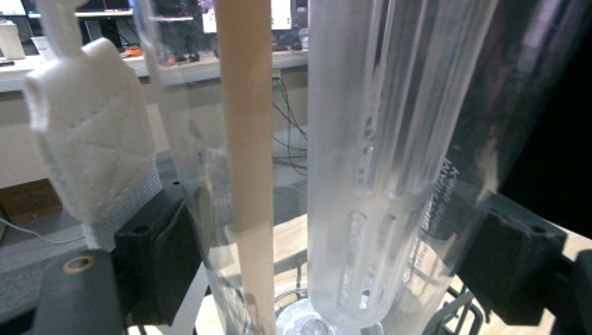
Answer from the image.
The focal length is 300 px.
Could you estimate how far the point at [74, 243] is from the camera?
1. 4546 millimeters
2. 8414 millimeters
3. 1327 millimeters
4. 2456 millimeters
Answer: 3
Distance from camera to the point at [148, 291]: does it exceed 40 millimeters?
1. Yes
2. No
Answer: 1
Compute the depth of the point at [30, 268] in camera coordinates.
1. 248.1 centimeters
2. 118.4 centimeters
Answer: 2
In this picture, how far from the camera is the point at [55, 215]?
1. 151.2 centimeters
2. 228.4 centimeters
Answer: 1
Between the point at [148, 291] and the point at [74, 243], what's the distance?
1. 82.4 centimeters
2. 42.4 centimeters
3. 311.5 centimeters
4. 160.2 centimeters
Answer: 4
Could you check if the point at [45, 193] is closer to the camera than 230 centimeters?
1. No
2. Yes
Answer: 2
